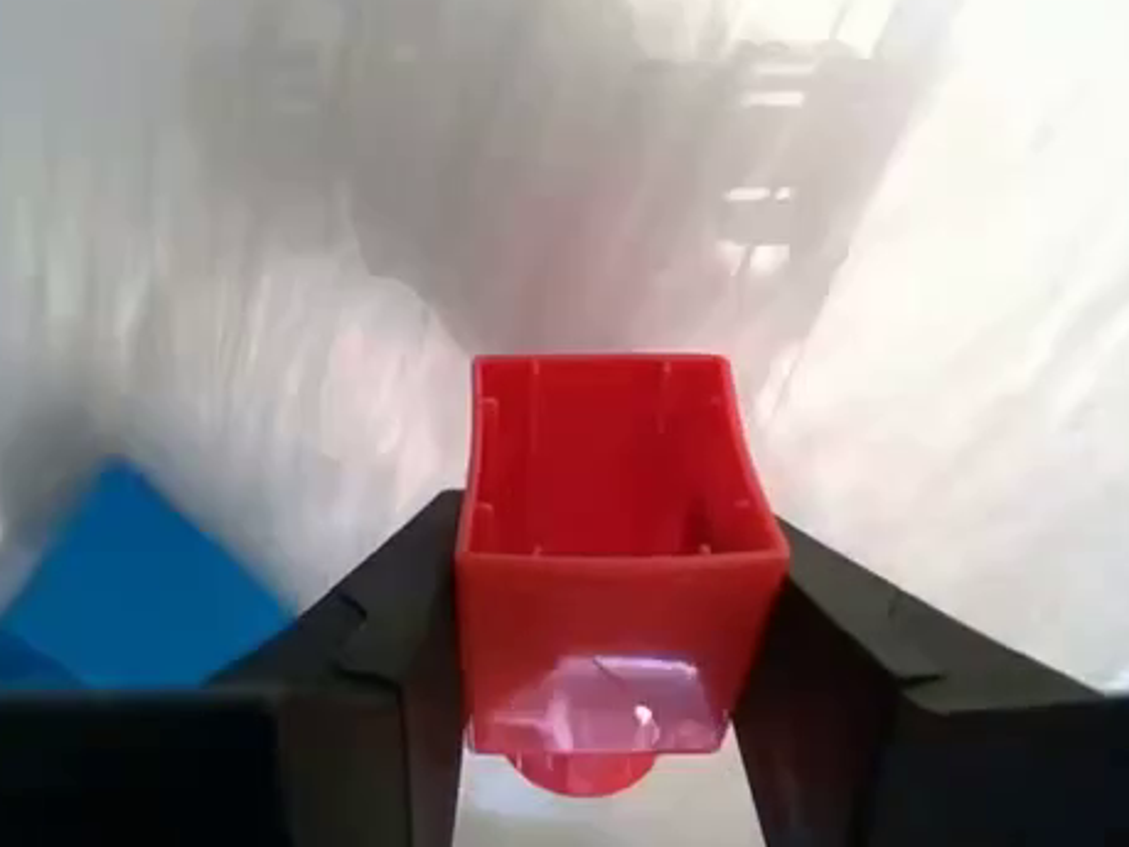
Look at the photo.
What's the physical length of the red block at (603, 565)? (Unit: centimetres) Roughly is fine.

5cm

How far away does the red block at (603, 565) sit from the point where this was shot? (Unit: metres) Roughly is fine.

0.08m

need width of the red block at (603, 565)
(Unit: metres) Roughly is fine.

0.03m

